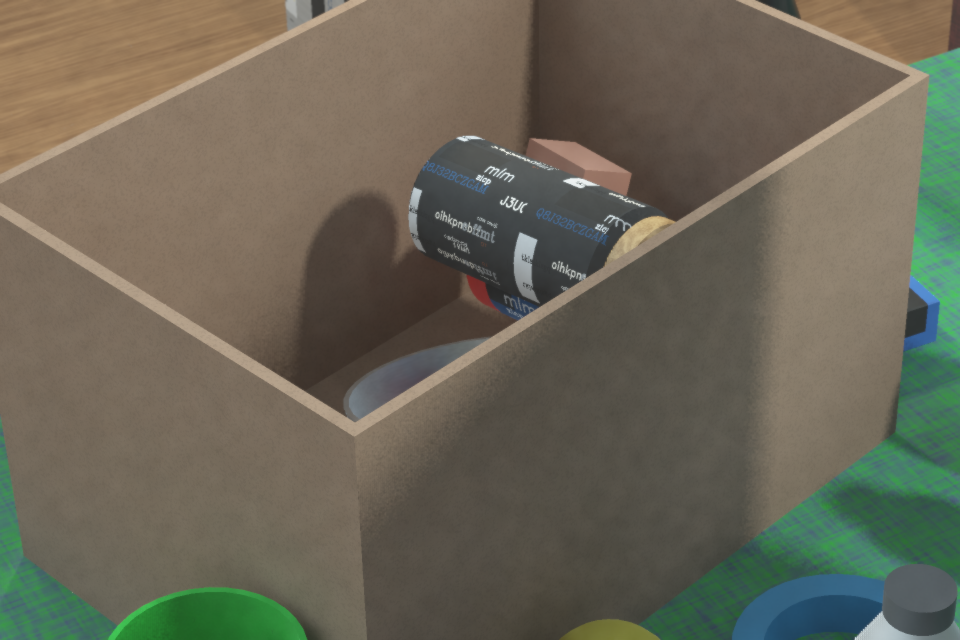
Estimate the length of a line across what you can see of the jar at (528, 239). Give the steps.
Real span ~ 6.5 cm
Opposite edges: (508, 292), (557, 169)
Span in pixels = sqrt((557 - 508)**2 + (292 - 169)**2) = 132 px
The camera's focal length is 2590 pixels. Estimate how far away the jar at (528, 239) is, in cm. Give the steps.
Distance from the camera = focal length * real span / span in pixels = 2590 * 6.5 / 132 = 127.5 cm
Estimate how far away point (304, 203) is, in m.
1.35
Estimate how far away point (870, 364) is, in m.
1.33
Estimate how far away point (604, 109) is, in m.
1.42
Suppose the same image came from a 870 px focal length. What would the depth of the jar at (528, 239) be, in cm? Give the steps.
Distance from the camera = focal length * real span / span in pixels = 870 * 6.5 / 132 = 42.8 cm
